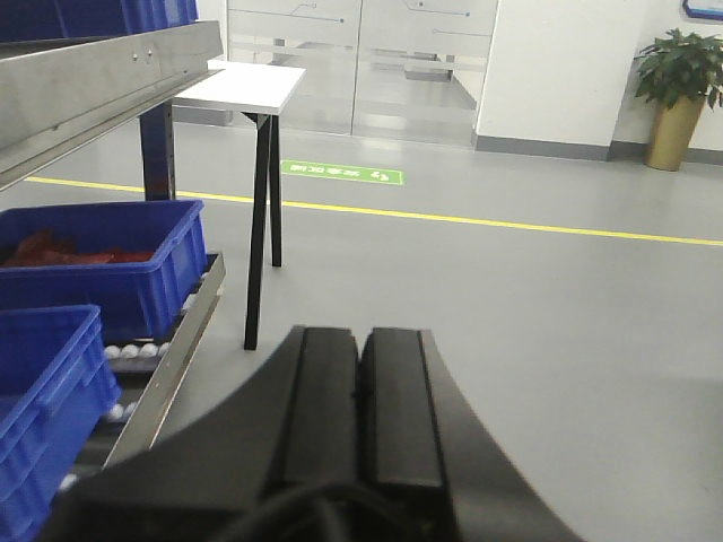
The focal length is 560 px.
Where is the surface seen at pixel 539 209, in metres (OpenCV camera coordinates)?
(1.050, -0.202, 3.079)

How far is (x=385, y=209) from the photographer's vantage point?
9.538ft

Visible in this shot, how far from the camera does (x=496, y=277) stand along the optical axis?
7.450 ft

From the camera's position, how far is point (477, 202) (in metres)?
3.108

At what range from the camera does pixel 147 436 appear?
1033mm

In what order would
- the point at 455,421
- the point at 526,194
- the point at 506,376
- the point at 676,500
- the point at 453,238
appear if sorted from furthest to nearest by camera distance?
1. the point at 526,194
2. the point at 453,238
3. the point at 506,376
4. the point at 676,500
5. the point at 455,421

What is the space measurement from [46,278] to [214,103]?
559 millimetres

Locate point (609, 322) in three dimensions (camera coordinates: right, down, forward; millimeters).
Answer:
(933, 273, 2008)

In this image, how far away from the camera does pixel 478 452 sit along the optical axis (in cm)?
8.5

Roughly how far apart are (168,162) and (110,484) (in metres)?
1.417

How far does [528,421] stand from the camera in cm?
150.3

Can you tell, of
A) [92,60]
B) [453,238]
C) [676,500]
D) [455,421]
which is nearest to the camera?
[455,421]

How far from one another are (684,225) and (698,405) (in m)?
1.691

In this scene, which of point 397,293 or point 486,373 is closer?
point 486,373

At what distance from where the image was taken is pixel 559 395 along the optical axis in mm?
1610

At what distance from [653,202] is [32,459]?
345.8 cm

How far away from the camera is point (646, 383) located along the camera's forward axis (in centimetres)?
169.7

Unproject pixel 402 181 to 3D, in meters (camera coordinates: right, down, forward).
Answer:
(0.332, -0.398, 3.414)

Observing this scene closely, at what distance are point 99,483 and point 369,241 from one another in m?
2.443

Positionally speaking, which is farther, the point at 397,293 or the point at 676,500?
the point at 397,293

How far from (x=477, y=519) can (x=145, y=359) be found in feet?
3.540

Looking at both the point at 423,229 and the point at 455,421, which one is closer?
the point at 455,421

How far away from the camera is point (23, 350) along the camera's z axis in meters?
0.953
